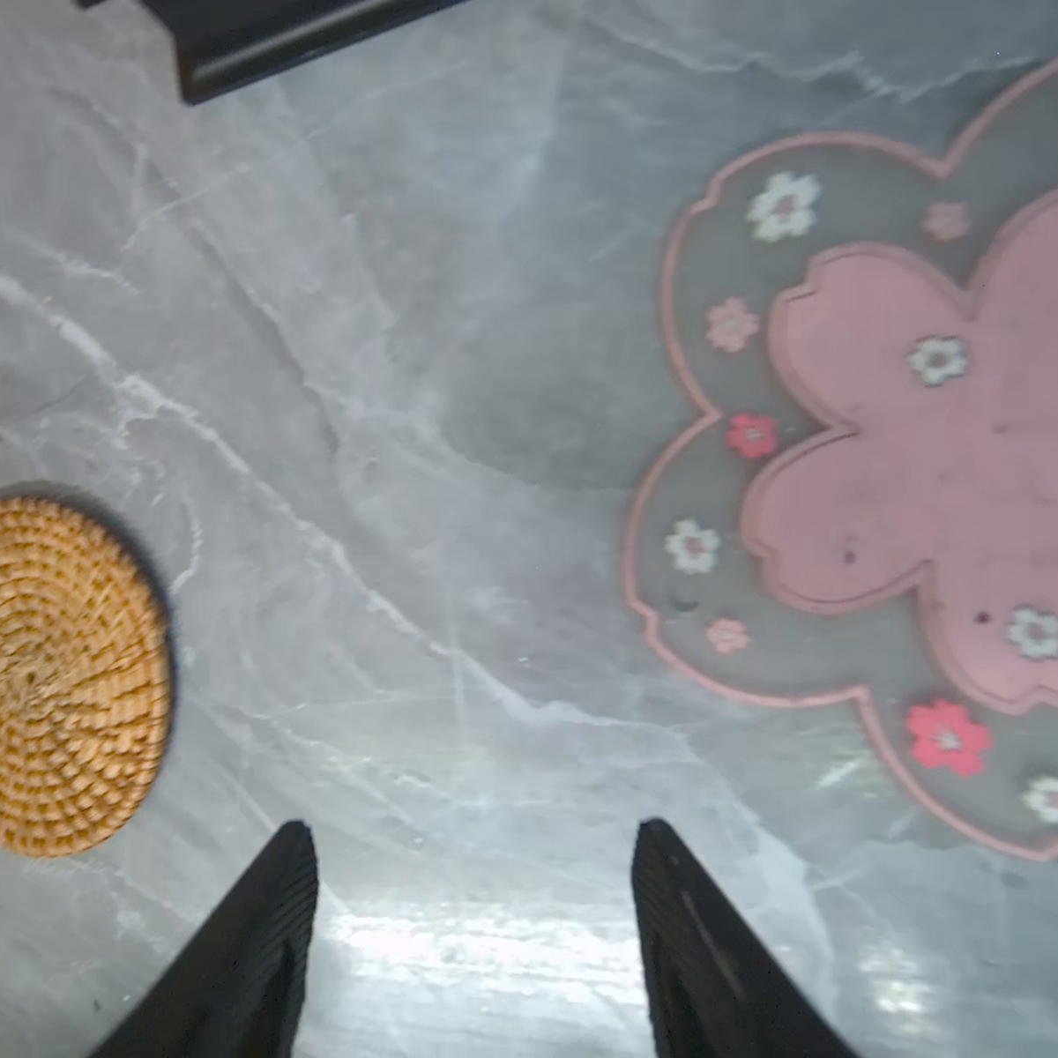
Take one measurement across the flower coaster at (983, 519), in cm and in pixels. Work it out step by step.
Real span ≈ 14.5 cm
Opposite edges: (981, 115), (981, 841)
Span in pixels = 841 − 115 = 726 px
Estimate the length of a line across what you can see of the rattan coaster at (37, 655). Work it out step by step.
Real span ≈ 10.7 cm
Opposite edges: (23, 498), (52, 856)
Span in pixels = √((52 − 23)² + (856 − 498)²) = 359 px
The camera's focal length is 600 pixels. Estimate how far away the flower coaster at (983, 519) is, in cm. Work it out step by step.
Distance from the camera = focal length × real span ÷ span in pixels = 600 × 14.5 ÷ 726 = 12.0 cm
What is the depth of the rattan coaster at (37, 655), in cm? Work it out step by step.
Distance from the camera = focal length × real span ÷ span in pixels = 600 × 10.7 ÷ 359 = 17.9 cm
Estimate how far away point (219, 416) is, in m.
0.18
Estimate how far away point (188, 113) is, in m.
0.18
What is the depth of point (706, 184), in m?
0.14
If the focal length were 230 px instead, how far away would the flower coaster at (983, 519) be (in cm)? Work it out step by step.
Distance from the camera = focal length × real span ÷ span in pixels = 230 × 14.5 ÷ 726 = 4.6 cm
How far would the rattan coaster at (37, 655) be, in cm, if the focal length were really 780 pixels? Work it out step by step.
Distance from the camera = focal length × real span ÷ span in pixels = 780 × 10.7 ÷ 359 = 23.2 cm
